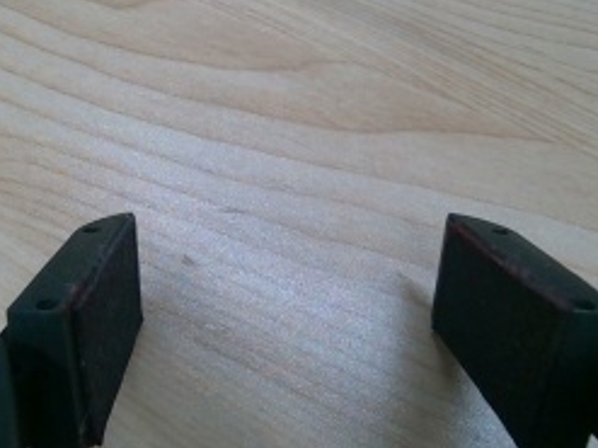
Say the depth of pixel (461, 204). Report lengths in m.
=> Roughly 0.128m from the viewpoint.
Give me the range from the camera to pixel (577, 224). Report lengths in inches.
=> Around 5.0in.
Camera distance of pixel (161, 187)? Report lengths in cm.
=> Looks like 12.2cm.
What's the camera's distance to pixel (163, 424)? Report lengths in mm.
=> Somewhere near 97mm.
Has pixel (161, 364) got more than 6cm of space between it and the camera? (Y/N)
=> Y
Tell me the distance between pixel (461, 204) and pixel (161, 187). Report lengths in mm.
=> ~71mm
